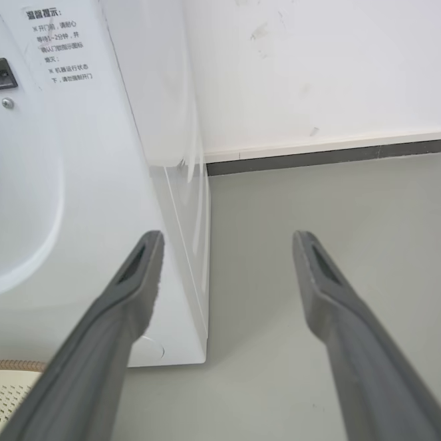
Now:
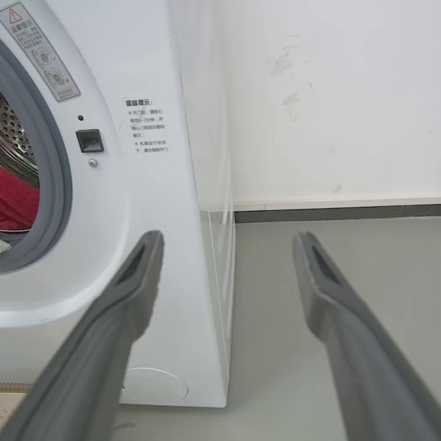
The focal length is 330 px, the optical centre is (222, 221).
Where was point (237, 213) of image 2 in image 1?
[209, 165]
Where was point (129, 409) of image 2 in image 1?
hidden
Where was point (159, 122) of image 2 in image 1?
[75, 38]
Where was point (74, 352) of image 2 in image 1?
on the gripper
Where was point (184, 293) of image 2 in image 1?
hidden
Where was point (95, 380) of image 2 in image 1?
on the gripper
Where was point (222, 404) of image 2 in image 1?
[201, 360]
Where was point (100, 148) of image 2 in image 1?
[12, 83]
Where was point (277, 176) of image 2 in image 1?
[249, 121]
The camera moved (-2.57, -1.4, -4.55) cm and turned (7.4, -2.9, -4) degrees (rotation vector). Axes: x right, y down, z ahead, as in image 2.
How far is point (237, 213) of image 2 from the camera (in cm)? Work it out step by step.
In image 1: (209, 165)
Lens distortion: small
Corrected for the turn = (209, 165) rotated by (-7.4, 2.9, 4) degrees = (228, 208)
Shift in x = 228 - 237 = -9 px, too small to triangulate
Estimated depth ≈ 102.9 cm
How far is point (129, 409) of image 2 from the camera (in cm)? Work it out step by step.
In image 1: hidden, so can't triangulate
Estimated depth ≈ 57.8 cm
